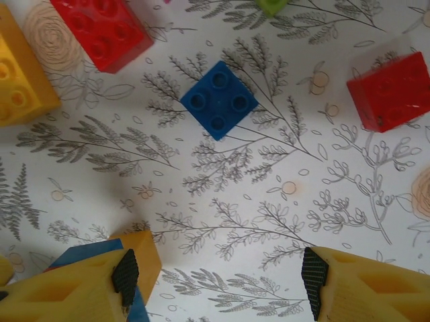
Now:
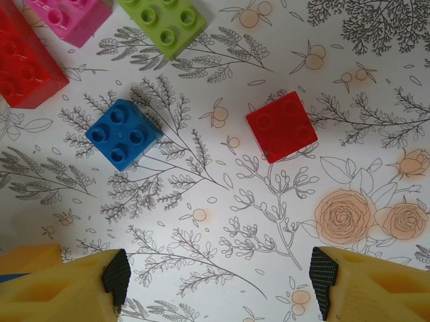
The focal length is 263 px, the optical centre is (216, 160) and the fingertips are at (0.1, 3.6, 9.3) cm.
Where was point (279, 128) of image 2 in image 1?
[401, 93]
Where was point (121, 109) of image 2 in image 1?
[225, 72]
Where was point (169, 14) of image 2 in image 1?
out of view
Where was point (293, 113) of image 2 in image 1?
[417, 76]
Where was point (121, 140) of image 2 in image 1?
[222, 106]
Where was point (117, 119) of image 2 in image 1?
[220, 83]
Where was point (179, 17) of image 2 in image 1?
out of view
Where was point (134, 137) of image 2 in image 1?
[237, 102]
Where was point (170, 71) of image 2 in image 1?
[268, 30]
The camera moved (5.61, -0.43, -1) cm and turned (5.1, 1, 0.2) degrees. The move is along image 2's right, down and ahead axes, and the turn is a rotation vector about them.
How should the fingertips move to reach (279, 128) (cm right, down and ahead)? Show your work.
Match in image 1: (401, 93)
Lens distortion: small
Corrected for the turn = (401, 93) rotated by (-5.1, -1, -0.2) degrees = (391, 117)
Parallax in x = 391 - 279 = 112 px
Pixels from centre = 391 - 216 = 175 px
Depth = (focal length · move right - pixels from centre · move ahead) / parallax = (263 · 5.61 - 175 · (-1)) / 112 = (1475.43 - (-175)) / 112 = 1650.43 / 112 = 14.7 cm
Right of the camera = (x - centre x) · depth / focal length = (279 - 216) · 14.7 / 263 = 3.5 cm
Down from the camera = (y - centre y) · depth / focal length = (128 - 160) · 14.7 / 263 = -1.8 cm
From the fingertips = (right, down, depth) - fingertips = (3.5, -1.8, 14.7) - (0.1, 3.6, 9.3) = (3.4, -5.4, 5.4) cm
Between the fingers? no
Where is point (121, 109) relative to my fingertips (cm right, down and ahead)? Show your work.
Match in image 1: (225, 72)
Lens distortion: small
Corrected for the turn = (225, 72) rotated by (-5.1, -1, -0.2) degrees = (220, 97)
Parallax in x = 220 - 121 = 99 px
Pixels from centre = 220 - 216 = 4 px
Depth = (focal length · move right - pixels from centre · move ahead) / parallax = (263 · 5.61 - 4 · (-1)) / 99 = (1475.43 - (-4)) / 99 = 1479.43 / 99 = 14.9 cm
Right of the camera = (x - centre x) · depth / focal length = (121 - 216) · 14.9 / 263 = -5.4 cm
Down from the camera = (y - centre y) · depth / focal length = (109 - 160) · 14.9 / 263 = -2.9 cm
From the fingertips = (right, down, depth) - fingertips = (-5.4, -2.9, 14.9) - (0.1, 3.6, 9.3) = (-5.5, -6.5, 5.6) cm
Between the fingers? no
